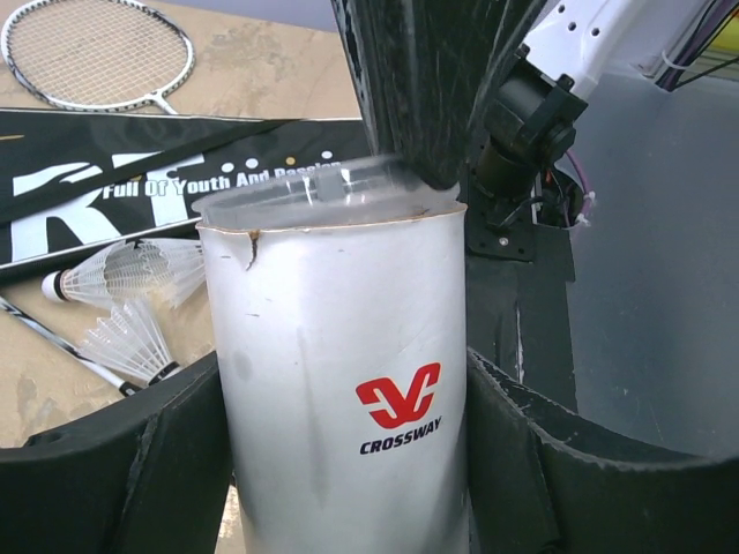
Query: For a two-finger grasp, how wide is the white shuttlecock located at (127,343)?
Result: 5.0 cm
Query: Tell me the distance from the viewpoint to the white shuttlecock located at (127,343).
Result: 33.1 cm
